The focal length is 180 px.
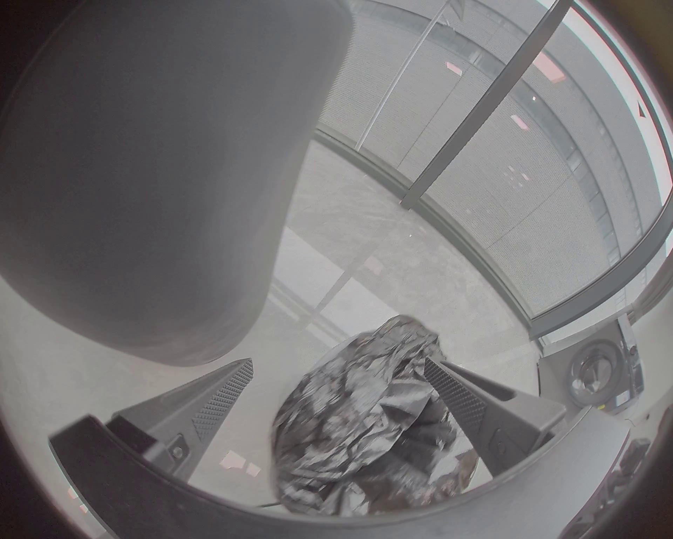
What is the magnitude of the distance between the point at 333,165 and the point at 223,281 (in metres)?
0.968

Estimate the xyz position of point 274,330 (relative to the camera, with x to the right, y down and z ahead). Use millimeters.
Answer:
(-133, 128, 364)

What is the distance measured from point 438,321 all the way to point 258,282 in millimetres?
611

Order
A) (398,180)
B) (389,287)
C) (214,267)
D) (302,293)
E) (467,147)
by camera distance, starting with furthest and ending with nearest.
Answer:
1. (398,180)
2. (467,147)
3. (389,287)
4. (302,293)
5. (214,267)

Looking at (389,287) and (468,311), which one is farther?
(468,311)

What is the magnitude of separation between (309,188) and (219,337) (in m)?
0.645

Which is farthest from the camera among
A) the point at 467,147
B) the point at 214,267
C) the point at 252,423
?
the point at 467,147

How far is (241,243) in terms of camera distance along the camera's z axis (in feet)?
0.351

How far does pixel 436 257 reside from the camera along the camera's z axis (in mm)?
798

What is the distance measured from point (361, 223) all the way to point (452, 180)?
2.112ft

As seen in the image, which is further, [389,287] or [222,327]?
[389,287]

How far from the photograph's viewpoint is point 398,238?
29.25 inches

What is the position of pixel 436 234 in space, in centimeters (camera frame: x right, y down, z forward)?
(56.4, -19.9, 93.5)

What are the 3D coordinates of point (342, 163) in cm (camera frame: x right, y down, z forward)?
(3.6, -60.9, 94.5)

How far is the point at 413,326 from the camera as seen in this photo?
0.194 m

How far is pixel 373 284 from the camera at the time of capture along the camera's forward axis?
54.3cm

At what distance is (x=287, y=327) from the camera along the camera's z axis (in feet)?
1.244

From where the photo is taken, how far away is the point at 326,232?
1.920 feet

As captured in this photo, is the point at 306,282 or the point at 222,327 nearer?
the point at 222,327

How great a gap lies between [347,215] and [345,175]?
331 mm

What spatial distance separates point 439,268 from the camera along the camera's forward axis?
755mm

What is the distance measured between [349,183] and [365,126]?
434 mm

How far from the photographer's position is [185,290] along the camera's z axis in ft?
0.293
